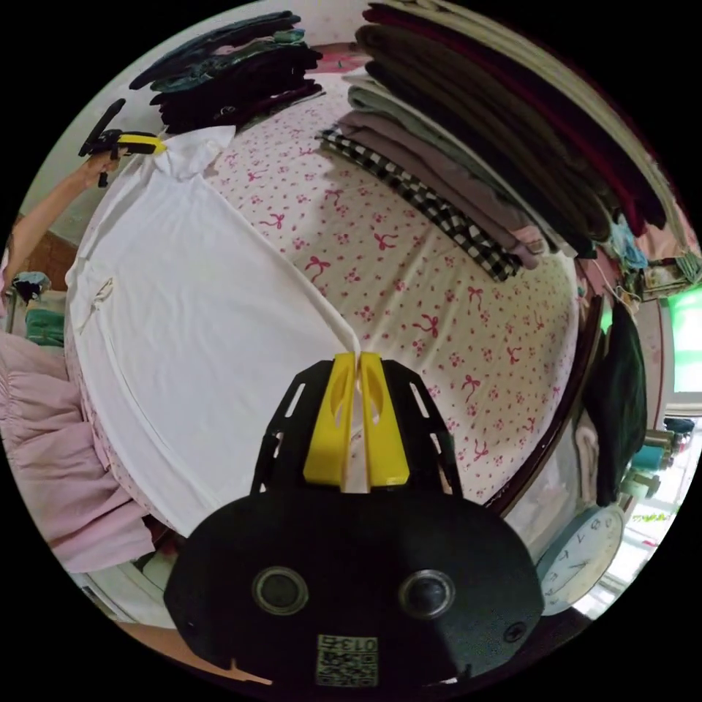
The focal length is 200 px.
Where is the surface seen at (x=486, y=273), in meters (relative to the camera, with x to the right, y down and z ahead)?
(0.217, -0.129, 0.270)

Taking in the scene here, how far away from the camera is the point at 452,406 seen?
0.25m

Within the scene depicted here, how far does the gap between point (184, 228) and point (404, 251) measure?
364 millimetres

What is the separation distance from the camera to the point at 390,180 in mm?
254

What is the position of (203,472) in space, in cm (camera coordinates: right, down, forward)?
(-21.0, 16.9, 22.1)

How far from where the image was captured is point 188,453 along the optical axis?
221 millimetres

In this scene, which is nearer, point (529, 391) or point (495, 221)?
point (495, 221)

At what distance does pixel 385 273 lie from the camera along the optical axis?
0.26 metres

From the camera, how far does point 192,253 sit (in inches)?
9.39

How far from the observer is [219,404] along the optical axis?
9.07 inches

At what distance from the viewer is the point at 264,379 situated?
0.24 meters

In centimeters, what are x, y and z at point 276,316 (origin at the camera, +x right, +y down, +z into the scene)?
(-9.3, -4.7, 24.3)

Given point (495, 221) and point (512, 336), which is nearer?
point (495, 221)

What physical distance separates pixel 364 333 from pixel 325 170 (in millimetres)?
288

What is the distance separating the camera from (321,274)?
251mm

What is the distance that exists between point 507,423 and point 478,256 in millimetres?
266

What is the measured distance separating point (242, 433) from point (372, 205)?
369 millimetres

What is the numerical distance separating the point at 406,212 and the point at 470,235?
0.341 ft

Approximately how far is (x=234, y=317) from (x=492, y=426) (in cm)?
39.9

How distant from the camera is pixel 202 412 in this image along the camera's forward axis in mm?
227
